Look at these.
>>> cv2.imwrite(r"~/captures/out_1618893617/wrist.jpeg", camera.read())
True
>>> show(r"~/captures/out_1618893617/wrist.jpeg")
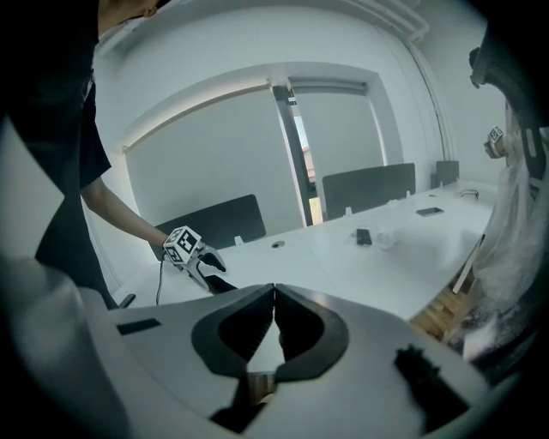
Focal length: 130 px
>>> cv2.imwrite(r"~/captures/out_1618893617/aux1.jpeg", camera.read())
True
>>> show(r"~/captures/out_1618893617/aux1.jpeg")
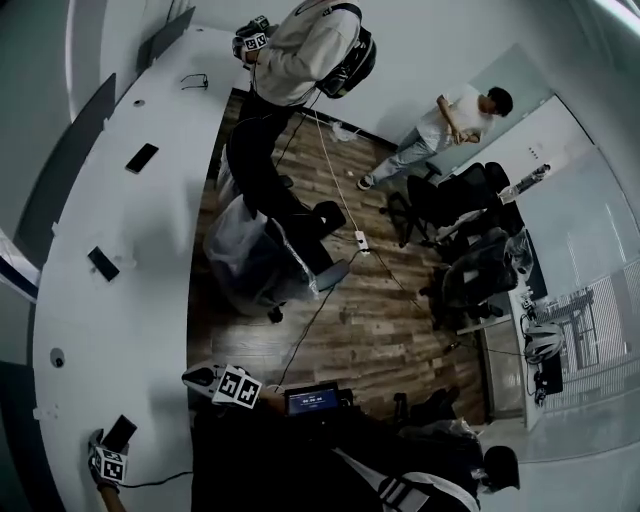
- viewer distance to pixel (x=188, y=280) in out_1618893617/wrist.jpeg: 47.0 cm
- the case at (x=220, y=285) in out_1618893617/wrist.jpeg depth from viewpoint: 39.6 cm
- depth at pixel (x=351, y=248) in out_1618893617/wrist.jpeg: 43.0 cm
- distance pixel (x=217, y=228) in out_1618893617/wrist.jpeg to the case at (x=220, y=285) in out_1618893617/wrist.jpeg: 36.0 cm
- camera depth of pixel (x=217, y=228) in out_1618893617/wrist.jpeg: 68.2 cm
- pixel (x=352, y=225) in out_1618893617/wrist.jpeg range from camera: 59.1 cm
